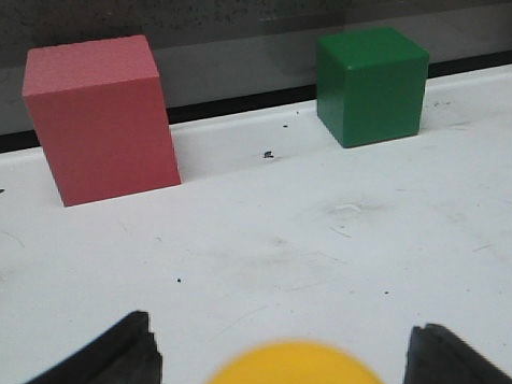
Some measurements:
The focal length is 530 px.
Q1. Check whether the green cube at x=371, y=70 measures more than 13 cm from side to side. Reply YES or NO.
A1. NO

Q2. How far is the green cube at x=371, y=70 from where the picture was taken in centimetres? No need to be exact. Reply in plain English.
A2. 28 cm or so.

